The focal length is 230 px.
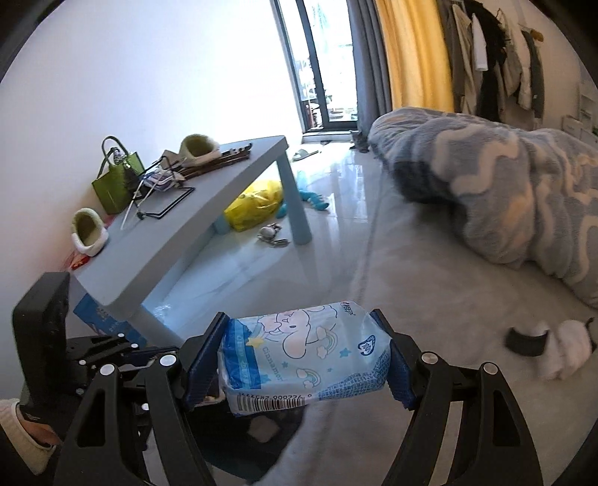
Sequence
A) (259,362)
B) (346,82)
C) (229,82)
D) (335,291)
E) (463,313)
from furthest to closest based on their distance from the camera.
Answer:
(346,82), (229,82), (335,291), (463,313), (259,362)

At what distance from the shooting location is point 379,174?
1.33 m

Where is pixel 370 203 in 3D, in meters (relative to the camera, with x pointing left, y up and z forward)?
(-0.369, 0.251, 1.115)

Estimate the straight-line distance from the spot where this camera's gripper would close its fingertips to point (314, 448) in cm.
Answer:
12.1

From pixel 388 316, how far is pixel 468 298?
0.09 m

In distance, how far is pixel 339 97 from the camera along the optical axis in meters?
1.82

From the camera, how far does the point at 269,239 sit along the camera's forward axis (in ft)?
3.44

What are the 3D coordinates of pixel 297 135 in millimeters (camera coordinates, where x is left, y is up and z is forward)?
(8, 1115, 1997)

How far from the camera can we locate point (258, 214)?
1128 mm

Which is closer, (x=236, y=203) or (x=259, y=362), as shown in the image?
(x=259, y=362)

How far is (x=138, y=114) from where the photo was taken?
633 mm

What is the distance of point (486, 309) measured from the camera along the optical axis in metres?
0.17

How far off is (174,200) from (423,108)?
3.082ft

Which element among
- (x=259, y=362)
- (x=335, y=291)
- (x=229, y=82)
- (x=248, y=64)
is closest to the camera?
(x=259, y=362)

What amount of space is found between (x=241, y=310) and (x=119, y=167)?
2.175 ft

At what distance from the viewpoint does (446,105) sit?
1.15 meters

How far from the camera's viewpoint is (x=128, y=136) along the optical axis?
2.049 ft

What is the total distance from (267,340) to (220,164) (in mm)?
611

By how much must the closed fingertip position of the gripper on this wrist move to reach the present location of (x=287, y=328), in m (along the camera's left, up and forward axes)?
(0.006, 0.003, -0.032)

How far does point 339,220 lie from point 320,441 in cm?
98.8

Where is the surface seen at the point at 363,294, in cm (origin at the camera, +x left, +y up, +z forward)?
(-7.3, -4.7, 24.6)

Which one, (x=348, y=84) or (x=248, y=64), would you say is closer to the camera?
(x=248, y=64)

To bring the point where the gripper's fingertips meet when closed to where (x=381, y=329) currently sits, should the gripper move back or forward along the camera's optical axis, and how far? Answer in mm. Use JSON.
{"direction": "back", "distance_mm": 35}

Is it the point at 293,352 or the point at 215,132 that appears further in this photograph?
the point at 215,132

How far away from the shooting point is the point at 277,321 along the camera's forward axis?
10.1 cm

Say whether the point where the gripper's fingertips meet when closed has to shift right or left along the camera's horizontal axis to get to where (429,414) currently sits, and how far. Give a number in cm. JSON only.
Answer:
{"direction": "right", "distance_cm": 3.6}

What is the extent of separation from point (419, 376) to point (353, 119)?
236.3 centimetres
